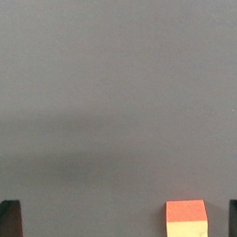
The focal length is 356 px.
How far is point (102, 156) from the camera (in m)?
0.573
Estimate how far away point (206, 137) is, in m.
0.558
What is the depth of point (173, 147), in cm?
56.4
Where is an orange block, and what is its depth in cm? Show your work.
Location: (187, 229)
Edge pixels: (165, 230), (208, 229)
Apparent size = √((208 − 165)² + (230 − 229)²) = 43 px
Actual size ≈ 6.3 cm
Depth = focal length × actual size / apparent size = 356 × 6.3 / 43 = 52.2 cm
